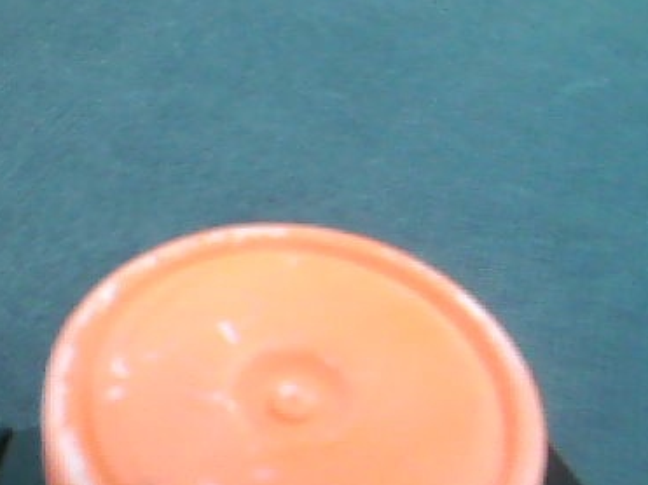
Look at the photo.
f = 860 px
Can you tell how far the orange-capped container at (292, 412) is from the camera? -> 7.8 cm
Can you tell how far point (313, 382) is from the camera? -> 8.1 cm
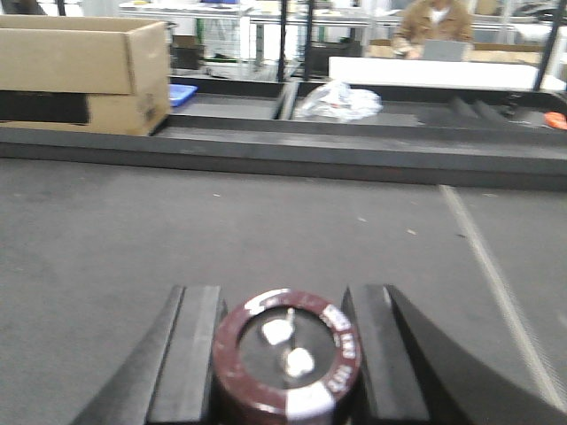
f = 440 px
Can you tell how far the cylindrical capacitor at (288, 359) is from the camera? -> 9.0 cm
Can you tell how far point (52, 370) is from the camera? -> 51.7 cm
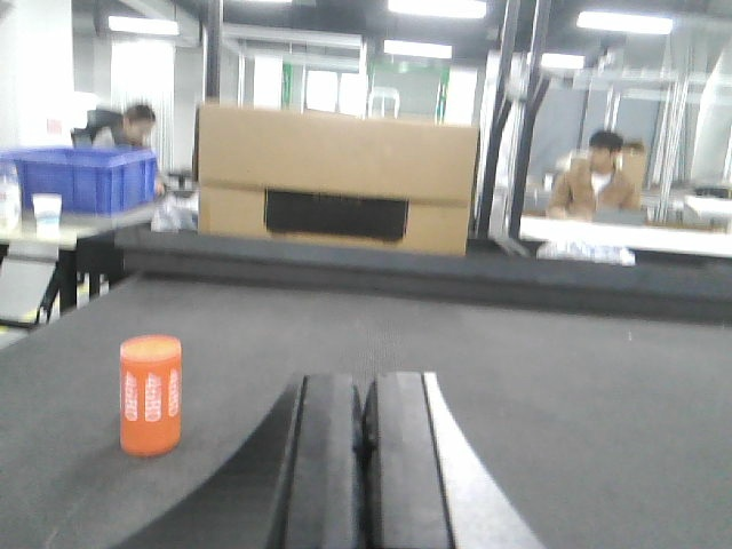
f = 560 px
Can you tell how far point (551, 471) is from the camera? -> 46.3 cm
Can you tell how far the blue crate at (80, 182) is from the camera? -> 148.8 cm
